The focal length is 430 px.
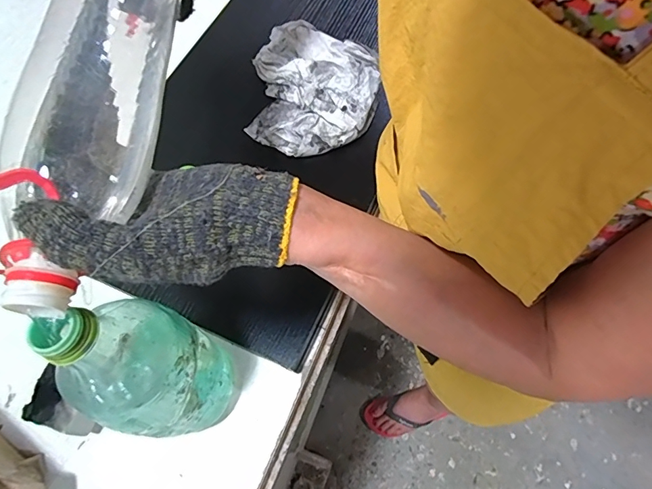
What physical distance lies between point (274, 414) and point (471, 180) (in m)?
0.314

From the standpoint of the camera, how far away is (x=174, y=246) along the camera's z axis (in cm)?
21.3

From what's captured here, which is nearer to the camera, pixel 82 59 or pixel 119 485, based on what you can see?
pixel 82 59

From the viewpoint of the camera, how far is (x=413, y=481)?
3.777ft

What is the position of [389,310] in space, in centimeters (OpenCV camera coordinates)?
(3.7, 3.8, 24.9)

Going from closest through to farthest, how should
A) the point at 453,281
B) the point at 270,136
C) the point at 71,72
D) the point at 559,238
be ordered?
the point at 559,238, the point at 453,281, the point at 71,72, the point at 270,136

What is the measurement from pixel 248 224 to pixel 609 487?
137.1 centimetres

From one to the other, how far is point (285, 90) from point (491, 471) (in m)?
1.133

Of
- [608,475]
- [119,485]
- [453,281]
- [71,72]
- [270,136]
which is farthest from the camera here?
[608,475]

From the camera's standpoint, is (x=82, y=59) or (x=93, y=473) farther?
(x=93, y=473)

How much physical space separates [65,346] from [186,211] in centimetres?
9.8

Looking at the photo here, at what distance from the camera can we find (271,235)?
22.9 centimetres

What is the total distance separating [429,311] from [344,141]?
279 millimetres

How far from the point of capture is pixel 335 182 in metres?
0.462

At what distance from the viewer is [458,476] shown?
1152 mm

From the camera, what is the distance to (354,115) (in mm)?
469

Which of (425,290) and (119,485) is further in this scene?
(119,485)

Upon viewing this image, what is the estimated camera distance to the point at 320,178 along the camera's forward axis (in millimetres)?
468

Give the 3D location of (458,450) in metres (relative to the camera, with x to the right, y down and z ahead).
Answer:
(0.366, 0.563, 1.172)

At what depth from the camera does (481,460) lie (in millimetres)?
1161

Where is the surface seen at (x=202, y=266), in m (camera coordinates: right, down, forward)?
(-0.064, 0.011, 0.226)

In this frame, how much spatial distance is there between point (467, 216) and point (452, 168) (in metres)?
0.024

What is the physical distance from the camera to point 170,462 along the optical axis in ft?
1.294
